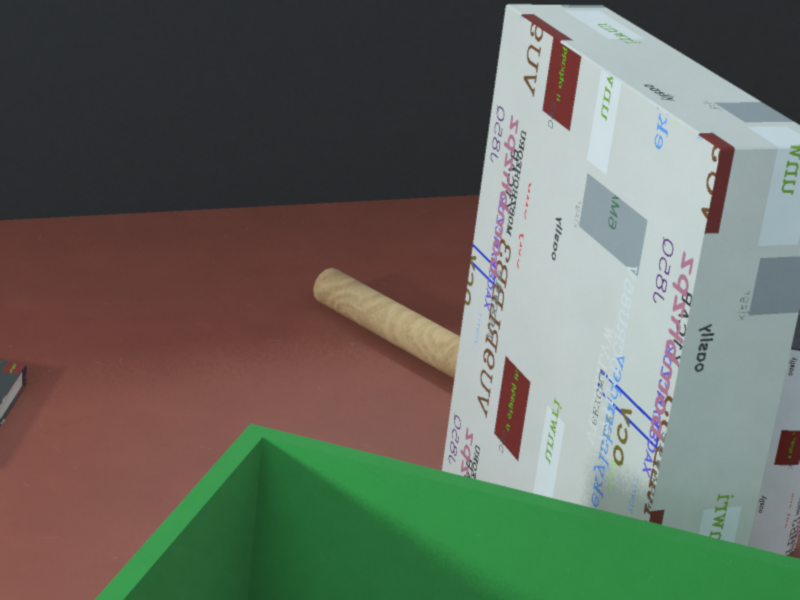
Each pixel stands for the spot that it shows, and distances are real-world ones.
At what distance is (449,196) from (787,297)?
2.403ft

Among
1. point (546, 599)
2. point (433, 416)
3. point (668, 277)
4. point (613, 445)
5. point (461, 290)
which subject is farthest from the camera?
point (461, 290)

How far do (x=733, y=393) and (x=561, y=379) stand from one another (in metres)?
0.104

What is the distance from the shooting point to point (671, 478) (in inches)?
30.15

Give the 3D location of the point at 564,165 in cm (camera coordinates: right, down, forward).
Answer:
(7.4, -6.1, 82.8)

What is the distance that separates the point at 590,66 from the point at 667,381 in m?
0.146

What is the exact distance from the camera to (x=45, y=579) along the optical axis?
90.0 cm

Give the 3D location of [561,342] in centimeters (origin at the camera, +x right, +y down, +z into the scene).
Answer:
(7.4, 1.9, 83.9)

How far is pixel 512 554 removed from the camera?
2.250 feet

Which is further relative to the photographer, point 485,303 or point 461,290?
point 461,290

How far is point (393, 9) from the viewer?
54.20 inches

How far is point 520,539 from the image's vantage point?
2.240ft

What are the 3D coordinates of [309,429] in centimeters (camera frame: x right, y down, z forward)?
(-5.3, 7.6, 107.5)

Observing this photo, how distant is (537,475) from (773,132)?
22.0 cm

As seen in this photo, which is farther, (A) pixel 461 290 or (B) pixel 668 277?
(A) pixel 461 290

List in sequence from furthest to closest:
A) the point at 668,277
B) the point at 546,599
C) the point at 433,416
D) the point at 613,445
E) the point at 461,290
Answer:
the point at 461,290, the point at 433,416, the point at 613,445, the point at 668,277, the point at 546,599

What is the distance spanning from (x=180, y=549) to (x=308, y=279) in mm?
654

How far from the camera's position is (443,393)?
113.9 cm

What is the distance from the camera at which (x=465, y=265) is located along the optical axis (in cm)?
133.6

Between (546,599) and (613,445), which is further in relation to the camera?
(613,445)

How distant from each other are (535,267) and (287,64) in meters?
0.544

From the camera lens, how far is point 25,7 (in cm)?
125.9

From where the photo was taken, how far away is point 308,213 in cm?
139.7
